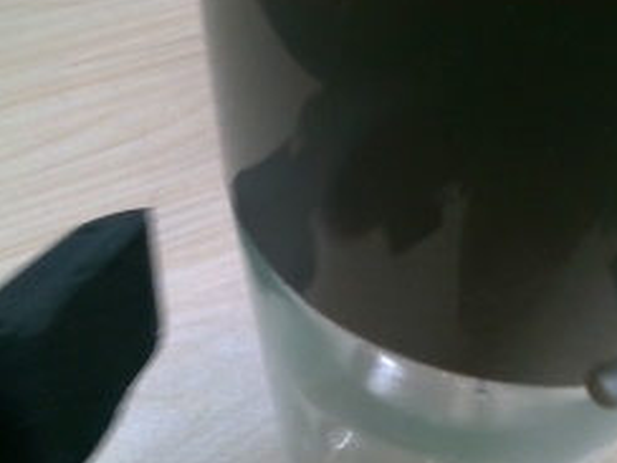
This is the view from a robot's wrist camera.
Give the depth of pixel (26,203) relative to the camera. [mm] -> 216 mm from the camera.
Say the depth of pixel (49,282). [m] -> Around 0.073 m.
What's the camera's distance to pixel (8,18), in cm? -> About 30.4 cm from the camera.
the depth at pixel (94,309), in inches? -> 2.9 in, roughly.
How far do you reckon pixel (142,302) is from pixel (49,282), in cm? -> Best guess: 1.6 cm.
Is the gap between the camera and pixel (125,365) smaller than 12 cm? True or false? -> True.
